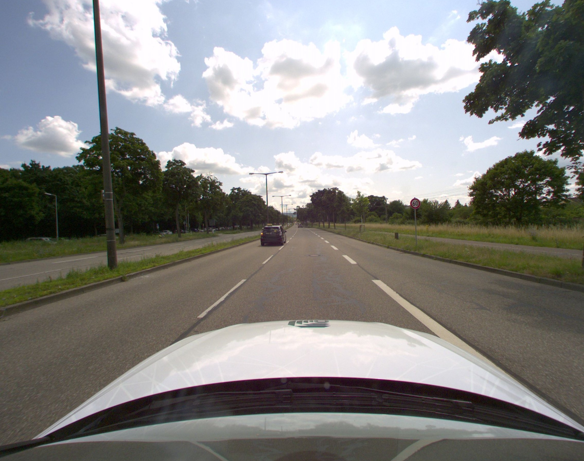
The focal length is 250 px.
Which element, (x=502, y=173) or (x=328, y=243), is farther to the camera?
(x=502, y=173)

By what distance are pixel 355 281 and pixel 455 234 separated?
59.5 ft

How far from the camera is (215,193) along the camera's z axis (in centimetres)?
4799

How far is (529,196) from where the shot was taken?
31.2 m

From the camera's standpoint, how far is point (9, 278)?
963cm

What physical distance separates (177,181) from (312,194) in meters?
38.8

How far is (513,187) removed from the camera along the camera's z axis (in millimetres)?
31355

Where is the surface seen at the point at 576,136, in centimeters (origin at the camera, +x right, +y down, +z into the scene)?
(805, -262, 658)

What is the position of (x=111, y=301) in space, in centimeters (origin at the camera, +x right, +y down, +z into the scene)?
(-382, 148, 556)

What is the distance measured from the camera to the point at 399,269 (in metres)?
8.55

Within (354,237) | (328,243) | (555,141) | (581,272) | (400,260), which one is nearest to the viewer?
(581,272)

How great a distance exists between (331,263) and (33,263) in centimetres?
1827

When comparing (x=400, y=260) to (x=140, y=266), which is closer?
(x=140, y=266)

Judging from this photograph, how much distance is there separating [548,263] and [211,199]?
45197 millimetres

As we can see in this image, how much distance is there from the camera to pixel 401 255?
12.2 meters

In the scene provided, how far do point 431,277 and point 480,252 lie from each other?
464 centimetres

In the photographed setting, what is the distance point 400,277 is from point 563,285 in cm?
385

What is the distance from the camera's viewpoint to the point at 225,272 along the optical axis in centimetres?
850

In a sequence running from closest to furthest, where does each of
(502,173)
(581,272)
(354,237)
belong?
(581,272)
(354,237)
(502,173)

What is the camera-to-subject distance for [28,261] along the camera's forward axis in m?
16.5

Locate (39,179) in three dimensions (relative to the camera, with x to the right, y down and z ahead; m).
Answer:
(-42.94, -8.65, 44.91)

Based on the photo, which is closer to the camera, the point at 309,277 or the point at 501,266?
the point at 309,277

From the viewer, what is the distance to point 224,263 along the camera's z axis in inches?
420
